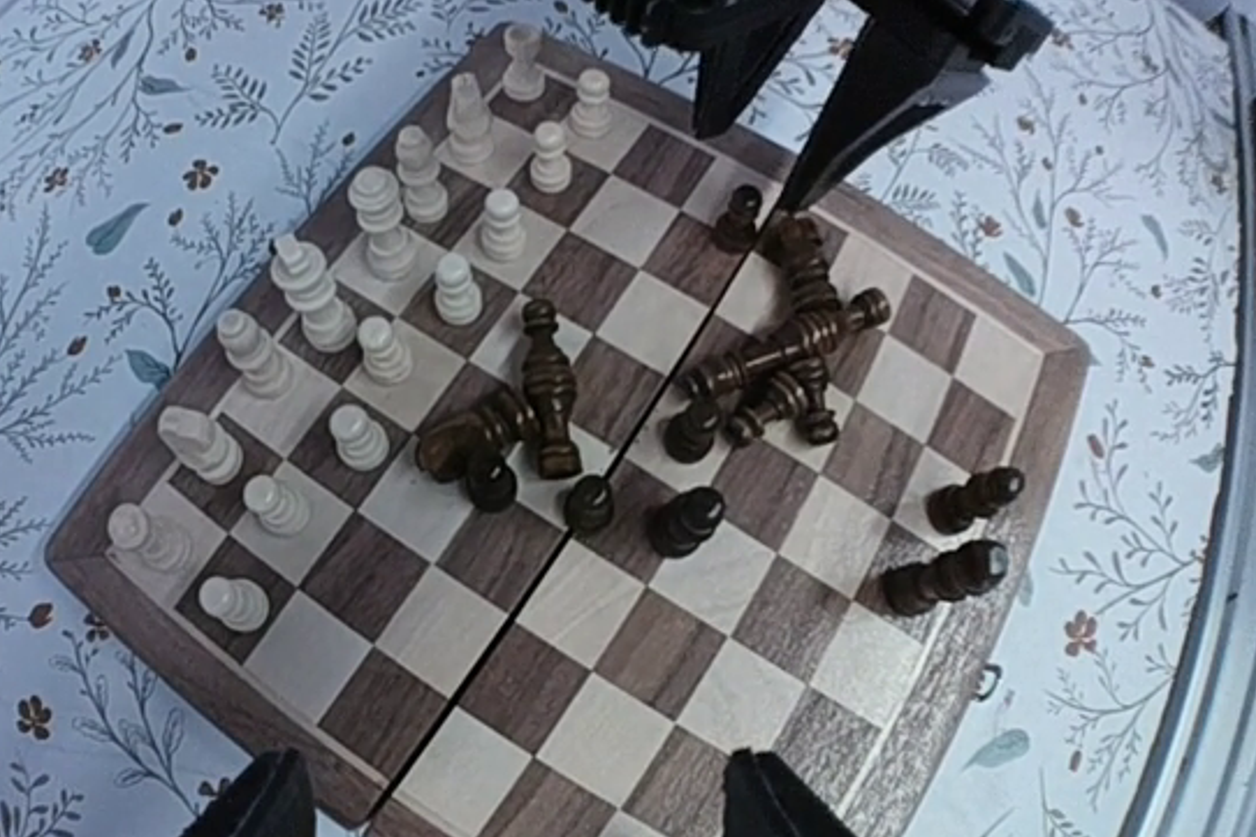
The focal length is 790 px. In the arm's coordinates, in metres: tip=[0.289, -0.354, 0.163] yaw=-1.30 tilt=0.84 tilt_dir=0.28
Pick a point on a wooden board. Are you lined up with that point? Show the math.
Wooden board: at (508, 692)
Going straight down, the gripper lands at: (520, 742)
Gap right in the picture: about -0.003 m
Gap up in the picture: about 0.015 m
Picture right, in the arm's axes = (cos(yaw), sin(yaw)) = (cos(-1.30), sin(-1.30)) = (0.267, -0.964)
Picture up, in the arm's axes = (-sin(yaw), cos(yaw)) = (0.964, 0.267)
Move = gap right * picture right + gap up * picture up = -0.003 * (0.267, -0.964) + 0.015 * (0.964, 0.267) = (0.014, 0.007) m
New position = tip + move = (0.289, -0.354) + (0.014, 0.007) = (0.303, -0.347) m
Distance to move = sqrt(0.014^2 + 0.007^2) = 0.016 m
Lined up (within 0.02 m)? 0.016 < 0.02, so yes
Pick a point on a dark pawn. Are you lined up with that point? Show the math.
Dark pawn: at (955, 506)
Going straight down, the gripper lands at: (520, 742)
Gap right in the picture: about 0.139 m
Gap up in the picture: about 0.064 m
Picture right, in the arm's axes = (cos(yaw), sin(yaw)) = (cos(-1.30), sin(-1.30)) = (0.267, -0.964)
Picture up, in the arm's axes = (-sin(yaw), cos(yaw)) = (0.964, 0.267)
Move = gap right * picture right + gap up * picture up = 0.139 * (0.267, -0.964) + 0.064 * (0.964, 0.267) = (0.099, -0.117) m
New position = tip + move = (0.289, -0.354) + (0.099, -0.117) = (0.388, -0.471) m
Distance to move = sqrt(0.099^2 + (-0.117)^2) = 0.153 m
Lined up (within 0.02 m)? 0.153 >= 0.02, so no
